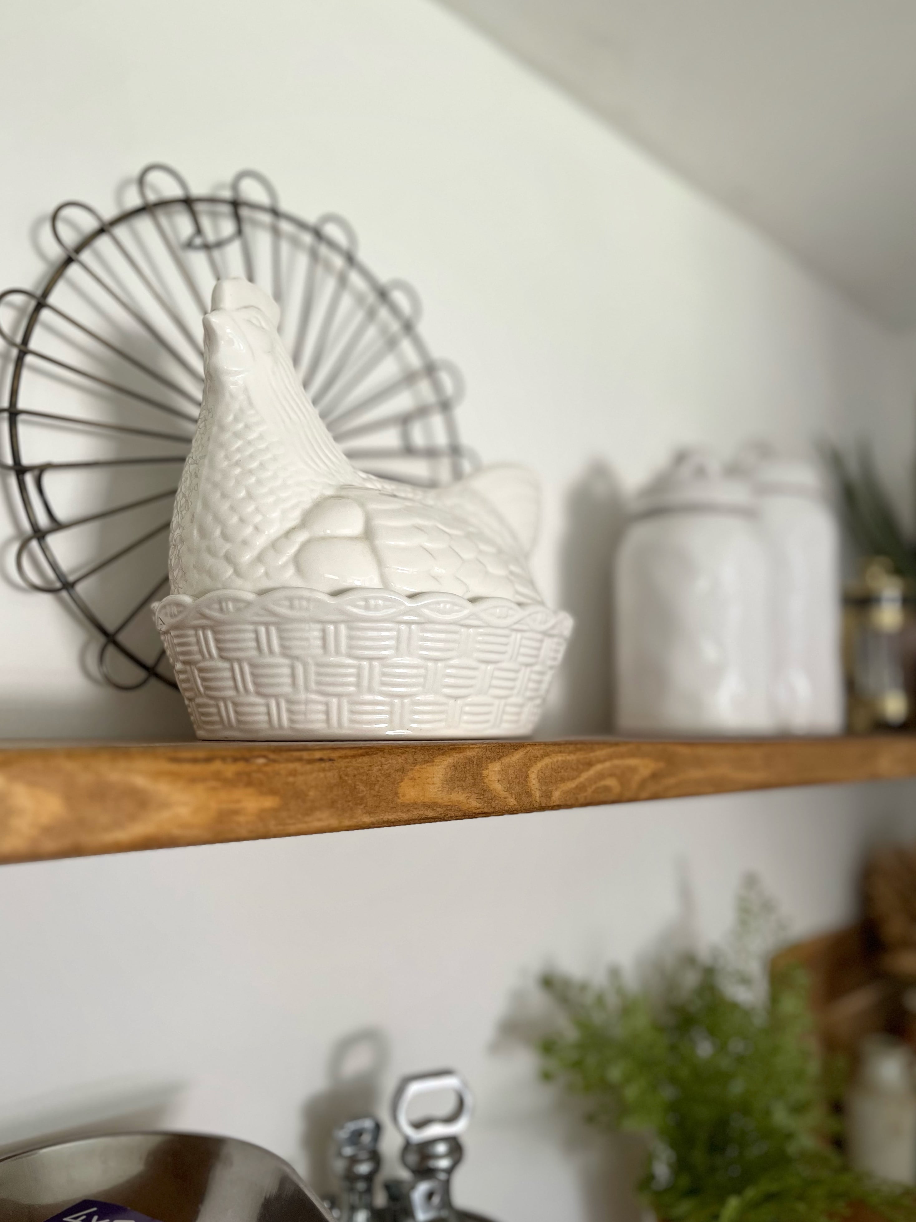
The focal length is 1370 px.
More than 80 cm between the camera and the basket weave ceramic base? Return a boolean. false
Tell me the distance from the camera to the canister lid at (694, 488). about 94.9 cm
From where this photo was taken, how far away is the white ceramic hen figurine? about 66.7 cm
Is the spot at pixel (877, 987) nearer to the camera than the hen head, or the other way round? the hen head
closest to cam between the white ceramic canister at (800, 590) and the spot at pixel (255, 26)? the spot at pixel (255, 26)
What distance separates the spot at pixel (114, 606) from the camera? about 76.8 cm
Depth to the spot at pixel (515, 355), please. about 101.7 cm
Determine the distance from the white ceramic hen figurine at (319, 496) to the spot at pixel (877, 987). about 97.4 cm
